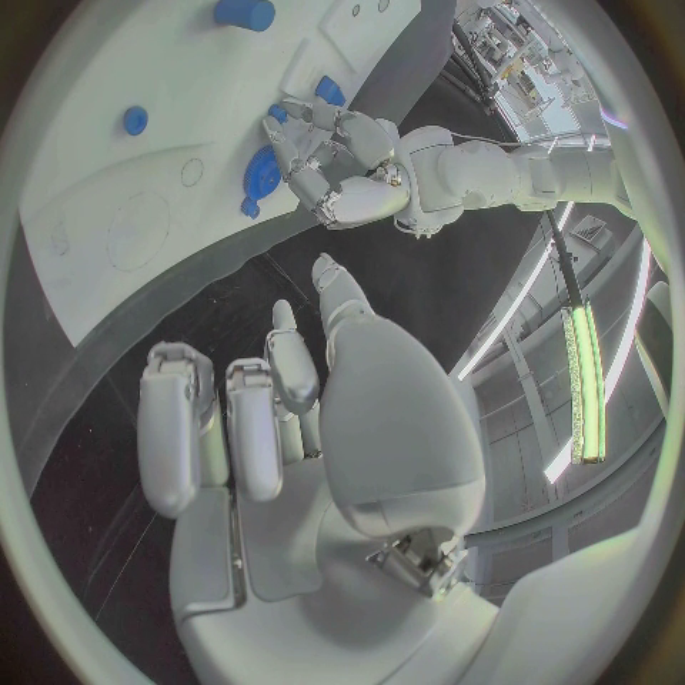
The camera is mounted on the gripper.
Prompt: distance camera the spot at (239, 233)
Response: 25.4 centimetres

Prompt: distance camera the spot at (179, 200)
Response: 12.4 centimetres

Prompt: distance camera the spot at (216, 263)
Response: 25.1 centimetres

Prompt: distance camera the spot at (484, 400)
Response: 204.3 centimetres

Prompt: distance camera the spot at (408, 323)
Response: 91.7 centimetres

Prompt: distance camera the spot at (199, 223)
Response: 16.7 centimetres

